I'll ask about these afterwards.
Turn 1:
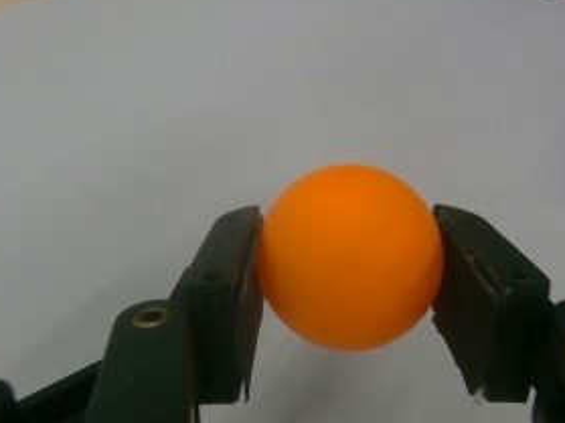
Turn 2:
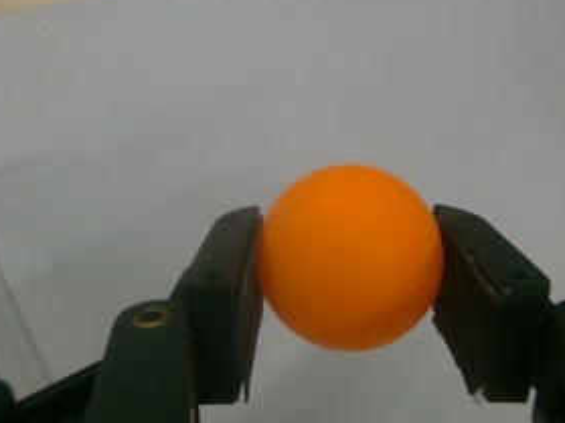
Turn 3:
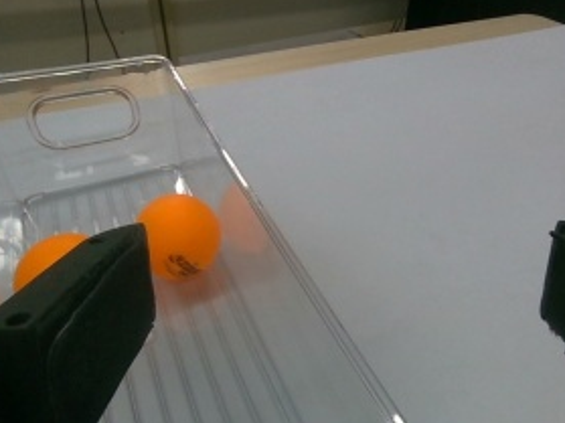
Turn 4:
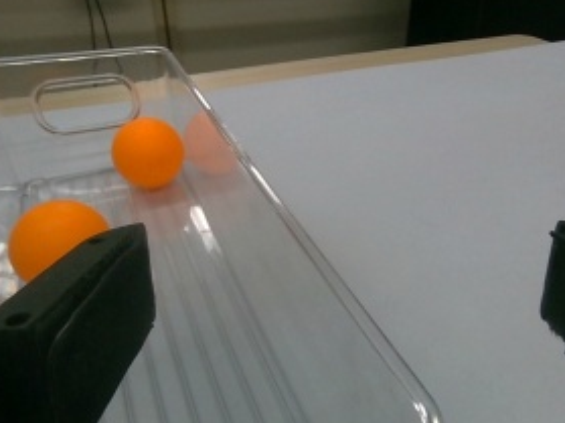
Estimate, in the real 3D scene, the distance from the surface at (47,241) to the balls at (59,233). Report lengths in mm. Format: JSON {"result_mm": 5}
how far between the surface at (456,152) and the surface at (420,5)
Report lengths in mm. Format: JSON {"result_mm": 1214}
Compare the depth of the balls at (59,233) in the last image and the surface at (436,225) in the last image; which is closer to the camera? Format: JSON {"result": "balls at (59,233) in the last image"}
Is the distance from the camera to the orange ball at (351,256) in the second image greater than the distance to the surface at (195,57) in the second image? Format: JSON {"result": false}
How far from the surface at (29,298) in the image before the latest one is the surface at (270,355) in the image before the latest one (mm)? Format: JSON {"result_mm": 141}
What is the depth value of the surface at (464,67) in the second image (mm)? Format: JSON {"result_mm": 308}
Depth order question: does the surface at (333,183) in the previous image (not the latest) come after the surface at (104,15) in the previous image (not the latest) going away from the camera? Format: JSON {"result": false}
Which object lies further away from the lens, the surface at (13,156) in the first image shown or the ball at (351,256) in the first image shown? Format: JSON {"result": "surface at (13,156) in the first image shown"}
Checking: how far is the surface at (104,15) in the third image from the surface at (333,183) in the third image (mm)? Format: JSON {"result_mm": 1322}
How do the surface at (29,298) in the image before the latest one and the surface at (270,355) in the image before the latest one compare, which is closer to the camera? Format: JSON {"result": "surface at (29,298) in the image before the latest one"}
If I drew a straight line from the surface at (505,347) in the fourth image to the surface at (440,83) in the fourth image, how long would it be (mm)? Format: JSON {"result_mm": 310}
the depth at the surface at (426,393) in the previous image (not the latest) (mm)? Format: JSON {"result_mm": 178}
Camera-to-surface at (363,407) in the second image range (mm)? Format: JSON {"result_mm": 175}
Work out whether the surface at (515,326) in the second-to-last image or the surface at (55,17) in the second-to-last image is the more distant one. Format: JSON {"result": "surface at (55,17) in the second-to-last image"}
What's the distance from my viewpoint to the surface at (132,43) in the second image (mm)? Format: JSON {"result_mm": 268}
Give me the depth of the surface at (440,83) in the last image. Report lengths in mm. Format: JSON {"result_mm": 425}
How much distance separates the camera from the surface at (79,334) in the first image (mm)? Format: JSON {"result_mm": 145}
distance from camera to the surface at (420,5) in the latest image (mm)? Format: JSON {"result_mm": 1334}
